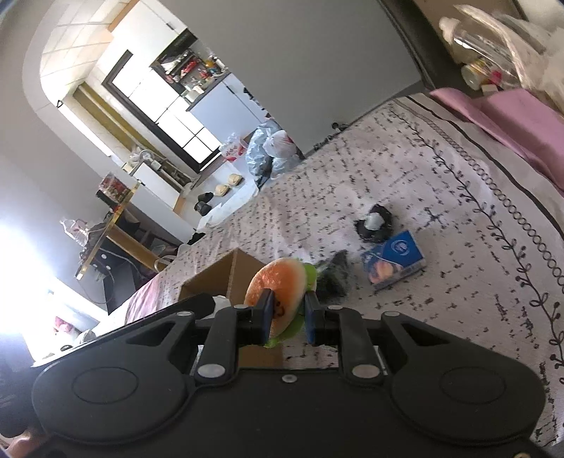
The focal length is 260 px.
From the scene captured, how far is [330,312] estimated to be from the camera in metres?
0.095

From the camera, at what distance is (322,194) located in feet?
1.645

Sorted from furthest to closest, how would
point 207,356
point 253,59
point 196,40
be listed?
point 196,40, point 253,59, point 207,356

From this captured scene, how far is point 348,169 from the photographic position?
475mm

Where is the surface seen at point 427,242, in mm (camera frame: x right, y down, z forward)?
(167, 12, 288)

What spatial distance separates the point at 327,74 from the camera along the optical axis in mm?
1263

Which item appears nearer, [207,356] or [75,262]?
[207,356]

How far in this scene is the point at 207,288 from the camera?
0.417 metres

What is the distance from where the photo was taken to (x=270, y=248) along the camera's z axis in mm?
502

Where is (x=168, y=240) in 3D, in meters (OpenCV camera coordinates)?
(-0.922, 0.058, 1.853)

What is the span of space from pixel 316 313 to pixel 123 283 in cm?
161.1

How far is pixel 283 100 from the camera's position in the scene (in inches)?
53.24

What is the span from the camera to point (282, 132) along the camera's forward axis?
5.108ft

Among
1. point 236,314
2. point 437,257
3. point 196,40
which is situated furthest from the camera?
point 196,40

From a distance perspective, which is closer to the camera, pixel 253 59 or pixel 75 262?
pixel 253 59

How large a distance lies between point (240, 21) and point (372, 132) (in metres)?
1.122

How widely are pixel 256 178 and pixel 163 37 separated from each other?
77.51 inches

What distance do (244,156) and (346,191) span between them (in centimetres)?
223.0

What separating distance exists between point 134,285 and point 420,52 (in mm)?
1651

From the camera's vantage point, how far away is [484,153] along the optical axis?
0.905 ft

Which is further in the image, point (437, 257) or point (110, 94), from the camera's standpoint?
point (110, 94)

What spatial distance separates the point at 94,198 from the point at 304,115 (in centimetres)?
157.2

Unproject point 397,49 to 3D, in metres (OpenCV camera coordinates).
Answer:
(0.624, -1.058, 1.149)
